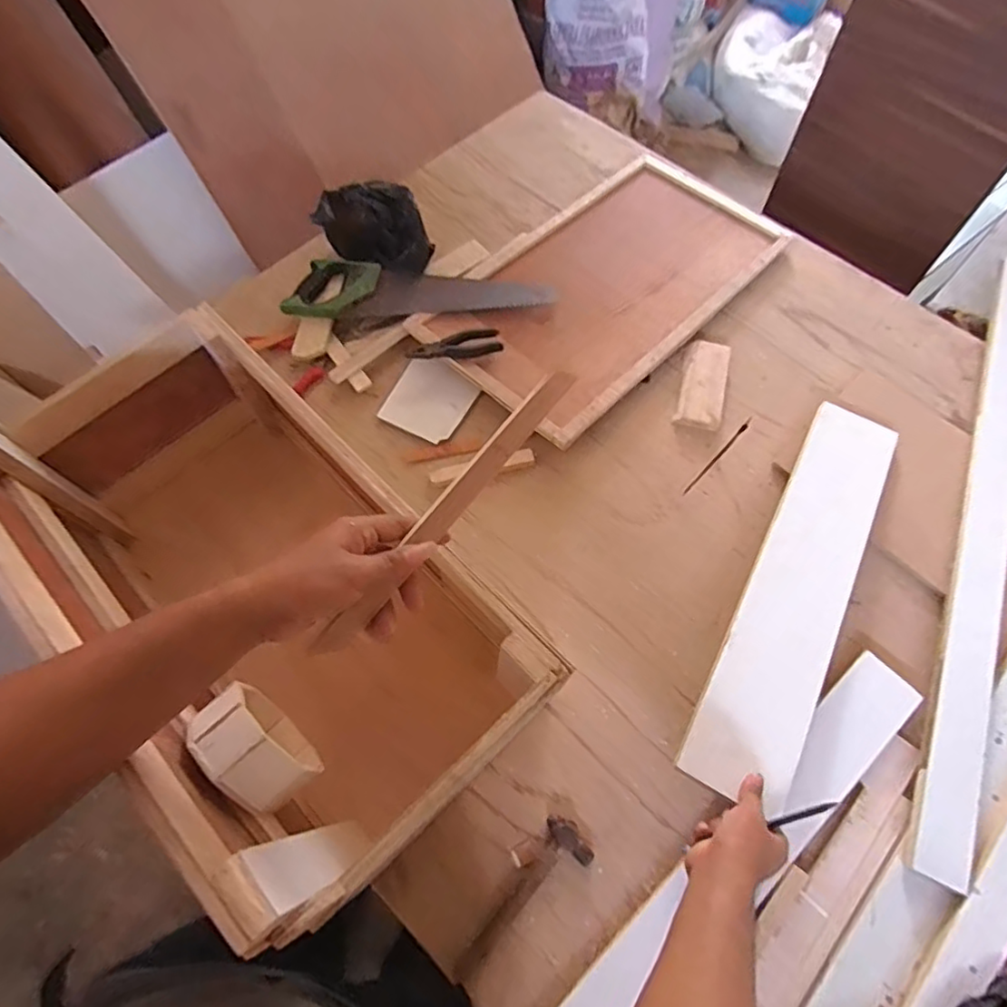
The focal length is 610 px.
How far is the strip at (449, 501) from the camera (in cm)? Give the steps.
Edges: (566, 374), (321, 652)
Actual span parallel to the image plane: about 30.4 cm
Apparent span = sqrt((566 - 321)^2 + (652 - 374)^2) = 371 px
Depth = focal length * actual span / apparent span = 610 * 30.4 / 371 = 50.0 cm
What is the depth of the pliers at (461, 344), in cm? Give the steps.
Edges: (407, 356), (499, 338)
Actual span parallel to the image plane: about 14.6 cm
Apparent span = sqrt((499 - 407)^2 + (356 - 338)^2) = 94 px
Depth = focal length * actual span / apparent span = 610 * 14.6 / 94 = 94.7 cm
